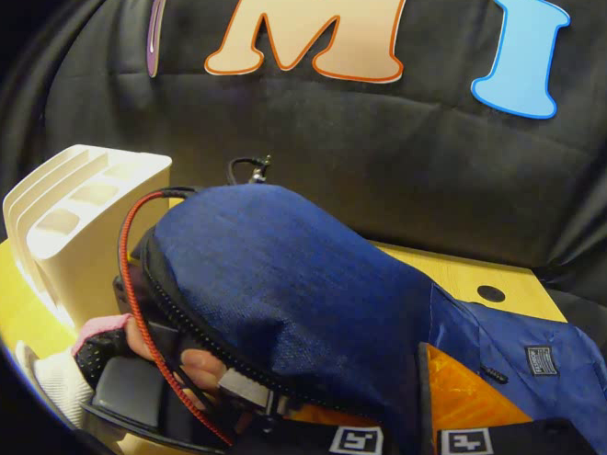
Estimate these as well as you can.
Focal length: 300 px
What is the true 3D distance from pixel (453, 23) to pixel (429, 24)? 44 millimeters
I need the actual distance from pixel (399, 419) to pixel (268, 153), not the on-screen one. 552 millimeters
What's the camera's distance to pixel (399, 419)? 80 millimeters
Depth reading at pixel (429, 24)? 356 millimeters
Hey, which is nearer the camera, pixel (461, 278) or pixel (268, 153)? Pixel (461, 278)
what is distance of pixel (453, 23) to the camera 340 millimeters
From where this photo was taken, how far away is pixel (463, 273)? 476 millimeters
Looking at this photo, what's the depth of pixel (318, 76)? 463 millimeters
